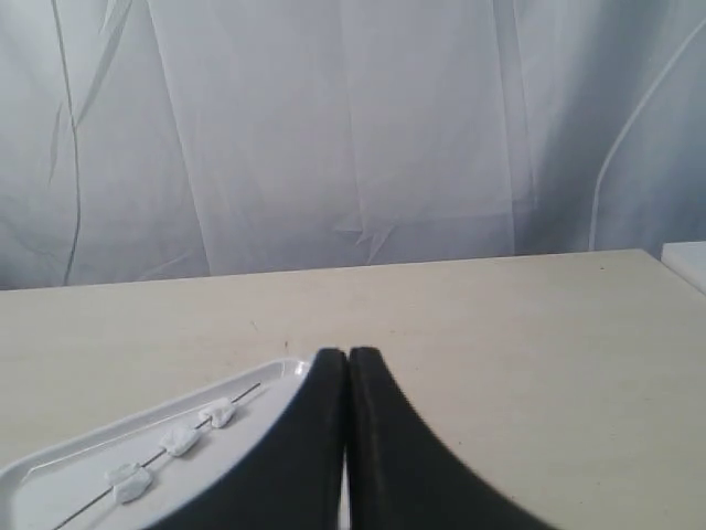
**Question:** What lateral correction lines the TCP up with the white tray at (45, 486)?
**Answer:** 218mm left, more or less.

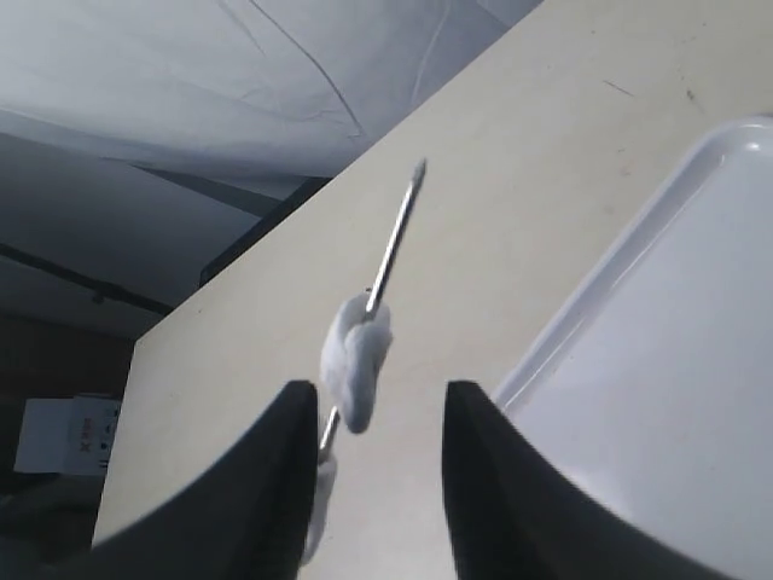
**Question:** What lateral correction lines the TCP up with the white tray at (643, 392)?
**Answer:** 147mm right, more or less.

